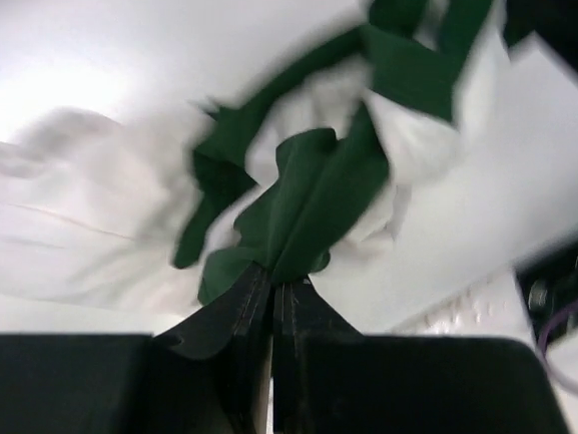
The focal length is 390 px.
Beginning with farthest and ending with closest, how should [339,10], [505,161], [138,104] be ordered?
[505,161] → [339,10] → [138,104]

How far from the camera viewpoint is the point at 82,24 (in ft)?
1.086

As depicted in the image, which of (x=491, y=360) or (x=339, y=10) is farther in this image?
(x=339, y=10)

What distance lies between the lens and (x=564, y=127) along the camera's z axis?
449mm

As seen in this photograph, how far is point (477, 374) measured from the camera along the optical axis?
32mm

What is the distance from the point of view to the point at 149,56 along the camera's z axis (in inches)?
13.75

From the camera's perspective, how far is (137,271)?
1.056ft

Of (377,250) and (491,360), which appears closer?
(491,360)

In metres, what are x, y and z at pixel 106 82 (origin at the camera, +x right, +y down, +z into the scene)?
(-0.160, -0.118, 0.344)

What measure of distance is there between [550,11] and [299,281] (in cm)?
20.2

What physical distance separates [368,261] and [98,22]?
13.19 inches

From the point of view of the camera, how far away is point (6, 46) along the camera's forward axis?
1.054 ft

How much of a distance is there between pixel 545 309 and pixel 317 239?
464mm

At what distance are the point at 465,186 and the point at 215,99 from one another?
0.281 meters

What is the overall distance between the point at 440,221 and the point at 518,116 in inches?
5.81

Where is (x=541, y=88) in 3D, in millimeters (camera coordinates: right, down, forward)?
(284, -144, 436)

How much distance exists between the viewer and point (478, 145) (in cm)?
42.8

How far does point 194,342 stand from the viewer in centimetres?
7.1

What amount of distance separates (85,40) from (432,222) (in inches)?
14.86

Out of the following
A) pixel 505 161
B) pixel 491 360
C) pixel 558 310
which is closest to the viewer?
pixel 491 360

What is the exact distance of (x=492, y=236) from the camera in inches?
17.53

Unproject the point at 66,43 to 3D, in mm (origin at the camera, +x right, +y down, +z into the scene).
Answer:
(-188, -147, 331)
